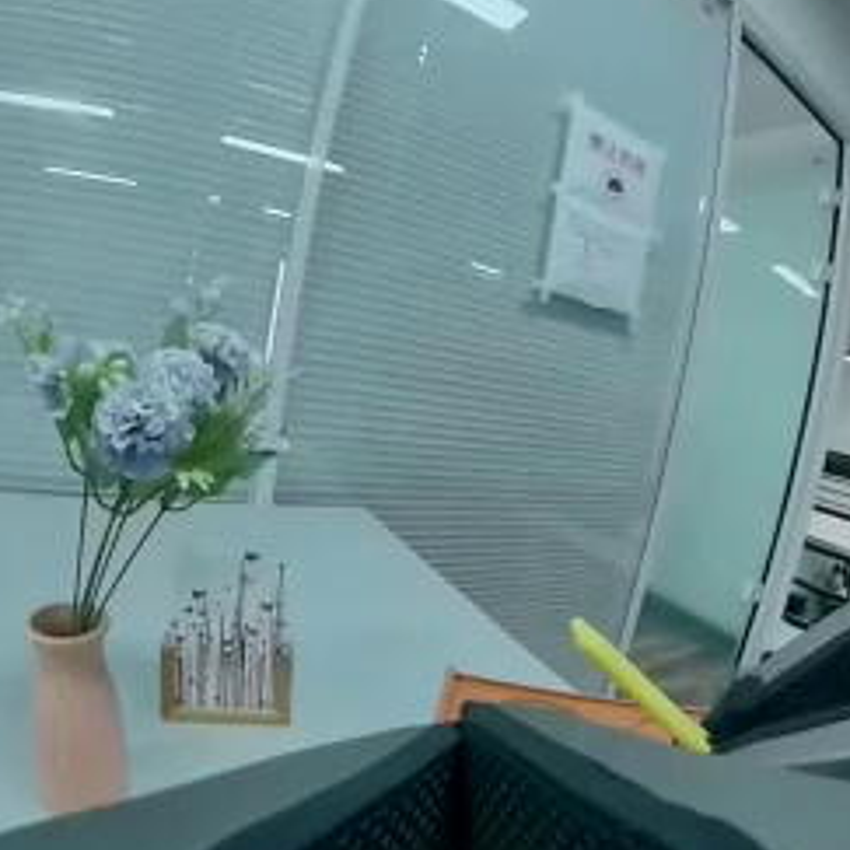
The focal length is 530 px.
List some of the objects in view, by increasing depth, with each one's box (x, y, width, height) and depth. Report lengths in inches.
1. pink vase: [31, 602, 95, 213], 9.3 in
2. white paper sign: [560, 94, 108, 140], 46.9 in
3. white paper sign: [542, 192, 109, 126], 48.5 in

